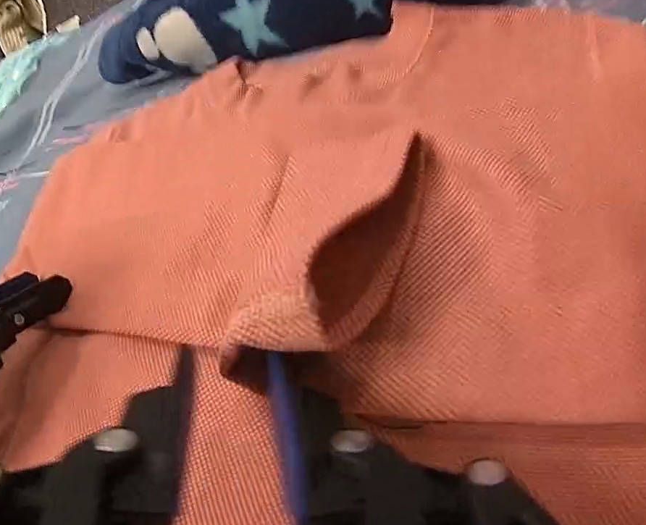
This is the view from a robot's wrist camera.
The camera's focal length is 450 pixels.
If I'm looking through this camera, how far away is point (329, 450)?
Roughly 8.3 centimetres.

What distance is point (439, 408) from the camera at?
Roughly 11.7 centimetres.

Work out which of point (59, 52) and point (233, 238) is closer to the camera.
Point (233, 238).

what is distance of point (577, 237) to the camera
Roughly 12.6 centimetres.

In this picture, how far from the camera is point (404, 61)?
Roughly 20.4 centimetres.

is the camera less than 30 centimetres away from point (179, 339)
Reply YES or NO.
YES.

